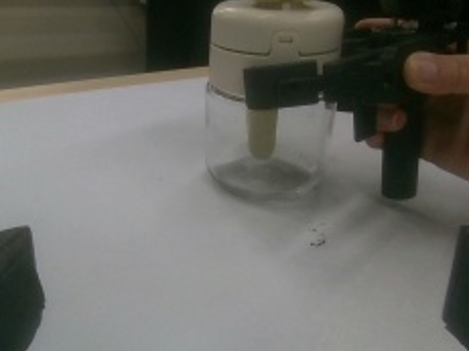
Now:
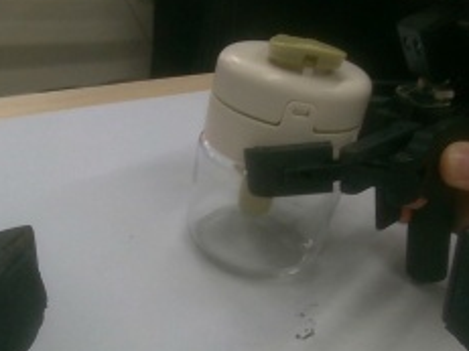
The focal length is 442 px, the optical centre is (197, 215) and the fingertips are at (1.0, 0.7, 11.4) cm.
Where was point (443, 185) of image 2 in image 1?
[407, 89]
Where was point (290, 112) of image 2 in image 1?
[277, 41]
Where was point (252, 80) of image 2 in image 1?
[242, 21]
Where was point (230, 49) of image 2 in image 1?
[221, 5]
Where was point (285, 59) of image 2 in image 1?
[266, 0]
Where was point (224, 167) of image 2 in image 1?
[231, 103]
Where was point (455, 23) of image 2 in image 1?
out of view
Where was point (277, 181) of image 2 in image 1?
[272, 93]
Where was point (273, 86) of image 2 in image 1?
[259, 22]
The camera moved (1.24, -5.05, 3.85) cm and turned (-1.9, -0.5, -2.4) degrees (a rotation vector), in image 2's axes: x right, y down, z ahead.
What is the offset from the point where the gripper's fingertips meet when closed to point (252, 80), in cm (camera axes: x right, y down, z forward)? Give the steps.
In image 1: (242, 21)
Lens distortion: small
With the camera's turn undone = (242, 21) rotated by (1.9, 0.5, 2.4) degrees = (255, 5)
Shift in y = 5 - 80 = -75 px
Pixels from centre = 5 - 215 = -210 px
Depth = (focal length * move down - pixels from centre * move ahead) / shift = (442 * (-5.05) - (-210) * 3.85) / (-75) = (-2232.1 - (-808.5)) / (-75) = -1423.6 / (-75) = 19.0 cm
Right of the camera = (x - centre x) * depth / focal length = (252 - 197) * 19.0 / 442 = 2.4 cm
Down from the camera = (y - centre y) * depth / focal length = (80 - 215) * 19.0 / 442 = -5.8 cm
Offset = (right, down, depth) - fingertips = (2.4, -5.8, 19.0) - (1.0, 0.7, 11.4) = (1.4, -6.5, 7.6) cm
Is that point where the fingertips would close? no
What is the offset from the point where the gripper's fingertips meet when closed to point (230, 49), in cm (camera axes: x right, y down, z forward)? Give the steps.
In image 1: (221, 5)
Lens distortion: small
With the camera's turn undone = (221, 5) rotated by (1.9, 0.5, 2.4) degrees = (235, -12)
Shift in y = -12 - 49 = -61 px
Pixels from centre = -12 - 215 = -227 px
Depth = (focal length * move down - pixels from centre * move ahead) / shift = (442 * (-5.05) - (-227) * 3.85) / (-61) = (-2232.1 - (-873.95)) / (-61) = -1358.15 / (-61) = 22.3 cm
Right of the camera = (x - centre x) * depth / focal length = (230 - 197) * 22.3 / 442 = 1.7 cm
Down from the camera = (y - centre y) * depth / focal length = (49 - 215) * 22.3 / 442 = -8.4 cm
Offset = (right, down, depth) - fingertips = (1.7, -8.4, 22.3) - (1.0, 0.7, 11.4) = (0.7, -9.1, 10.9) cm
Is that point where the fingertips would close? no
